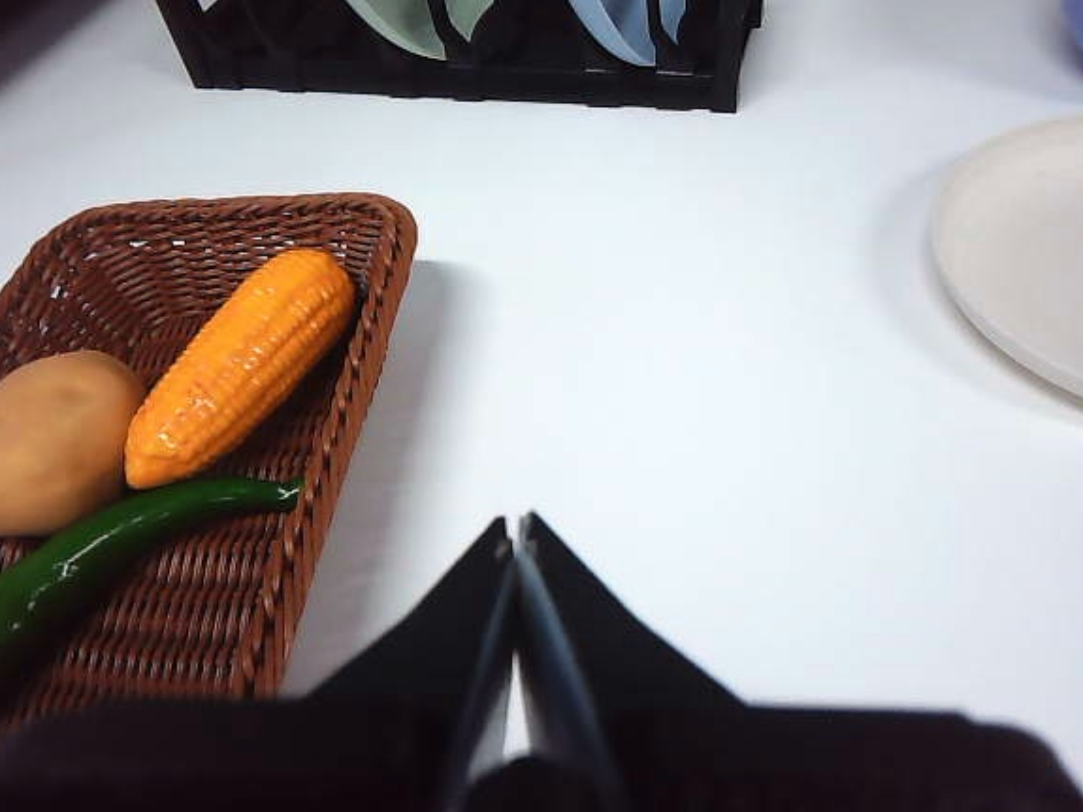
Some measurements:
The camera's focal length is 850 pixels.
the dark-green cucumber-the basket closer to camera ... the dark-green cucumber
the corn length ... 13cm
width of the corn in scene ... 4cm
